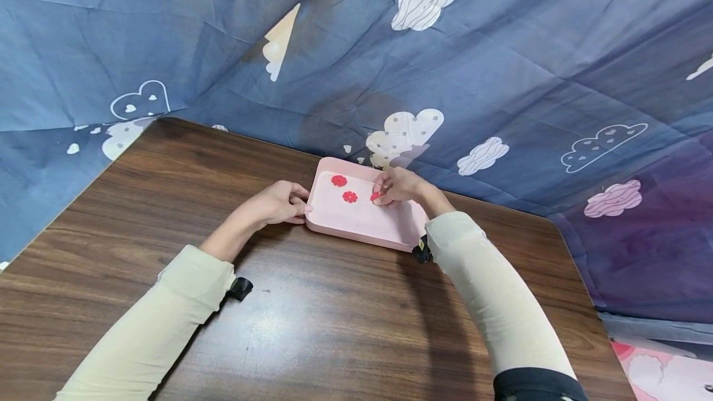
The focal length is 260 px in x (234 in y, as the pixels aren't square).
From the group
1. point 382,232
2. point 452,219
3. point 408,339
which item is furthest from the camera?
point 382,232

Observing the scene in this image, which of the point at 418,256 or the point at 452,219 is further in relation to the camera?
the point at 418,256

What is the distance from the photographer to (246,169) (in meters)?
0.537

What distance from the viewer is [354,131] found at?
0.571 meters

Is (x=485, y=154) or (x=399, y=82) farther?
(x=485, y=154)

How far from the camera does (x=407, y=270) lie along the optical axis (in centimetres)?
49.2

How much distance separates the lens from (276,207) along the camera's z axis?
0.377 meters

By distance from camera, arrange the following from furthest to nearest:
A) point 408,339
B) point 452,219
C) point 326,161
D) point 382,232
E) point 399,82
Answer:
point 326,161 → point 382,232 → point 399,82 → point 408,339 → point 452,219

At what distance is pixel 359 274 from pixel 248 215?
0.730 feet

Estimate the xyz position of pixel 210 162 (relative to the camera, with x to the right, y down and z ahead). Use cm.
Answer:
(-26.6, -8.2, 51.9)

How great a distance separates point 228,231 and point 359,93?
0.348 m

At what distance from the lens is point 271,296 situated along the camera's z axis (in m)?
0.405

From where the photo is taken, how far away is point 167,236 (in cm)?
41.4

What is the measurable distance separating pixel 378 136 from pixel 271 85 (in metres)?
0.236

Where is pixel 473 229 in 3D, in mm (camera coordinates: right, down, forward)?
(172, 43, 359)

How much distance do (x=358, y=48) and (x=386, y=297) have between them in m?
0.452

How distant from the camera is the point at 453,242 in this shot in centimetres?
35.7

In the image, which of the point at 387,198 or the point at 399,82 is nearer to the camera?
the point at 399,82

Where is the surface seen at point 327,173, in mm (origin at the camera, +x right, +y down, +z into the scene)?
(-41, -64, 573)

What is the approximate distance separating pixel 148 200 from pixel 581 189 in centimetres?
88.5

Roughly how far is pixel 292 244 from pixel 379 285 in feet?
0.559

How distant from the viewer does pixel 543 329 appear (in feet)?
0.885

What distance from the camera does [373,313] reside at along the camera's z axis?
1.400ft
